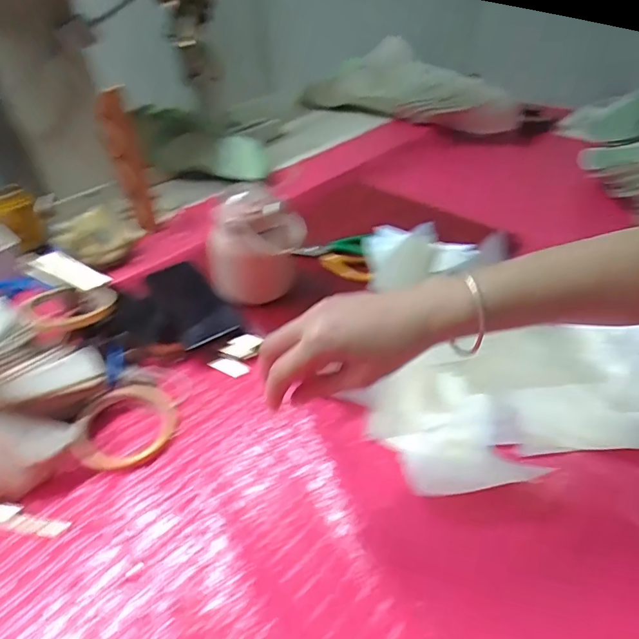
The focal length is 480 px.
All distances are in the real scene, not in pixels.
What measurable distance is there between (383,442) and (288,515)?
11.1cm

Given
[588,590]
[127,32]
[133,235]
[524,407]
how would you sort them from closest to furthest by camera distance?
[588,590] < [524,407] < [133,235] < [127,32]

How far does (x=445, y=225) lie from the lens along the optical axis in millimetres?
765

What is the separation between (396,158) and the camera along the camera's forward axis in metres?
0.879

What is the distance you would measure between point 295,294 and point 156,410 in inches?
8.68

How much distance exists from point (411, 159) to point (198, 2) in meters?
0.501

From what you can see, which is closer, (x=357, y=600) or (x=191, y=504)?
(x=357, y=600)

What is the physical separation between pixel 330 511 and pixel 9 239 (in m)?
0.530

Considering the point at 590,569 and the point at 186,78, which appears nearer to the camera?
the point at 590,569

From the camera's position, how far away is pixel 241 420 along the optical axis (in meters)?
0.492

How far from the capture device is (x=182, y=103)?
1062mm

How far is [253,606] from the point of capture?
0.349 meters

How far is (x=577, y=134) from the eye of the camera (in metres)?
1.006

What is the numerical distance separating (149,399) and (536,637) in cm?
39.2

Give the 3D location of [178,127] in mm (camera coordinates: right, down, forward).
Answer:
(-249, -338, 847)

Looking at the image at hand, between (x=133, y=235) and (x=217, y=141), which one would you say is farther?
(x=217, y=141)

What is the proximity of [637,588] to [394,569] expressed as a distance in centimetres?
17.2

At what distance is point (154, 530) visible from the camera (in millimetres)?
398

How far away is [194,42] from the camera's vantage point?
0.984 m

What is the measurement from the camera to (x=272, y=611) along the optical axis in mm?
346

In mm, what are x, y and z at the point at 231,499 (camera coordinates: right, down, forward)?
(-77, 157, 420)

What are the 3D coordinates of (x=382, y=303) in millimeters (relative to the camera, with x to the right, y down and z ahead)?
(41, -11, 314)

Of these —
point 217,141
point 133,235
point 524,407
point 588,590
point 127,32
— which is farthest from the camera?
point 127,32
